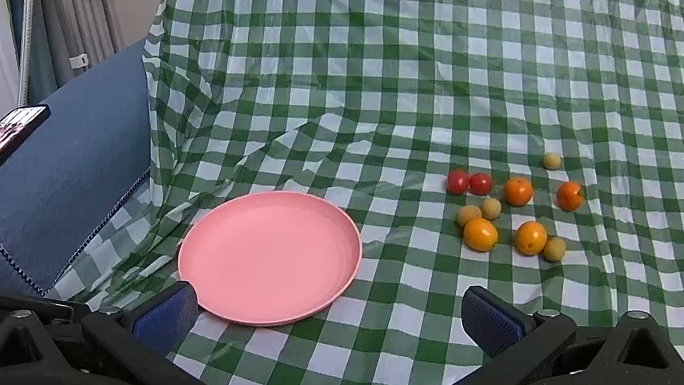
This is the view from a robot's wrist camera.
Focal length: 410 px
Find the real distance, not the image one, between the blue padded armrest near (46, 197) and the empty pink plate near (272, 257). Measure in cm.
Straight line: 26.6 cm.
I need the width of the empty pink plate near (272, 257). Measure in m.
I'd put it at 0.198 m.
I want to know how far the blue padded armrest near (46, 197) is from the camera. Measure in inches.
The blue padded armrest near (46, 197) sits about 14.4 in away.
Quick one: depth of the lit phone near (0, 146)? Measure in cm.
It's about 35.0 cm away.
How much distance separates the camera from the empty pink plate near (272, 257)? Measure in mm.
447 mm from the camera.
